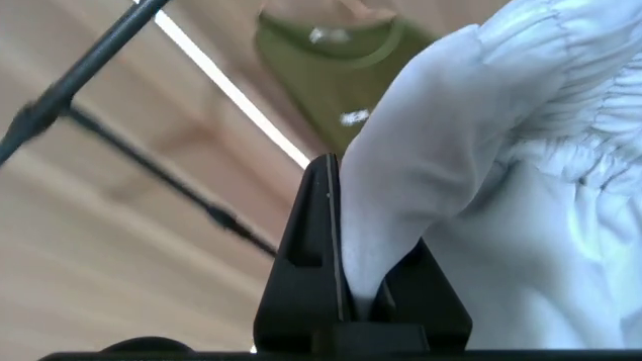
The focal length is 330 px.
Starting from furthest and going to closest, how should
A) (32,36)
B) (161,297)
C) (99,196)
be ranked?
1. (161,297)
2. (99,196)
3. (32,36)

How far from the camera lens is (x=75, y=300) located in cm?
90.4

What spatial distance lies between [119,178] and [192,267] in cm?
36.8

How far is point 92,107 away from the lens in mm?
617

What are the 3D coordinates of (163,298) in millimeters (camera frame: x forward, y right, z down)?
(1008, -493, 369)

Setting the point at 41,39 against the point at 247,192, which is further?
the point at 247,192

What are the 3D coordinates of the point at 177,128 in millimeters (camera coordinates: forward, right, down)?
(691, -306, -110)

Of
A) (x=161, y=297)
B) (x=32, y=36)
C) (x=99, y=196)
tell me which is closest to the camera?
(x=32, y=36)

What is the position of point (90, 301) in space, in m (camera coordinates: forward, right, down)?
(0.923, -0.663, 0.349)

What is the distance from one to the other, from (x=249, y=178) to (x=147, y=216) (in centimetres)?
27.2

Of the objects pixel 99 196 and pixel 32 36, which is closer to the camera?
pixel 32 36

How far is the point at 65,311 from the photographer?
91.8 centimetres

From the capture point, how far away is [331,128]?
621mm

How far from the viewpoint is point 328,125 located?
0.620 m

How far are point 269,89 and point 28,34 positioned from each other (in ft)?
1.346

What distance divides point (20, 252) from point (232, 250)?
19.54 inches

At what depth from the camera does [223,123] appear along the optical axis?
0.722m

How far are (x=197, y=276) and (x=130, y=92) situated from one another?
0.597 metres

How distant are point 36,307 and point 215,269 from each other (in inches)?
18.83

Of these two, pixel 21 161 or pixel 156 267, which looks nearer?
pixel 21 161

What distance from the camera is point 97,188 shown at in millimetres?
724

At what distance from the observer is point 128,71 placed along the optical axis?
59.4cm

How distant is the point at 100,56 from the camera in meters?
0.435
